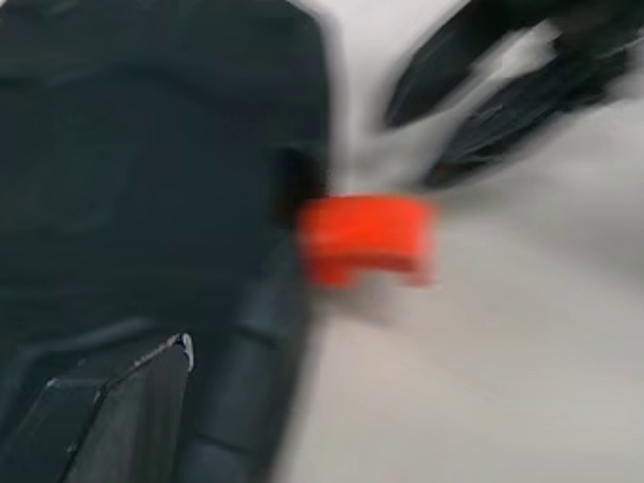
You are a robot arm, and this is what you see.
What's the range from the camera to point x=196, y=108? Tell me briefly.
The depth of point x=196, y=108 is 25.5 centimeters.
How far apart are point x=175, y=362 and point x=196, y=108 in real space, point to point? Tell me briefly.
Measured point to point, point x=175, y=362 and point x=196, y=108 are 16.9 centimeters apart.
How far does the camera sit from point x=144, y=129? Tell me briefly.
The depth of point x=144, y=129 is 24.7 centimeters.
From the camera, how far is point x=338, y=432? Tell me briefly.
The camera sees point x=338, y=432 at a depth of 22.4 centimeters.
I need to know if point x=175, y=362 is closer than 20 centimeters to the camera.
Yes.
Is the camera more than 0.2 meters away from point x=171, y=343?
No.
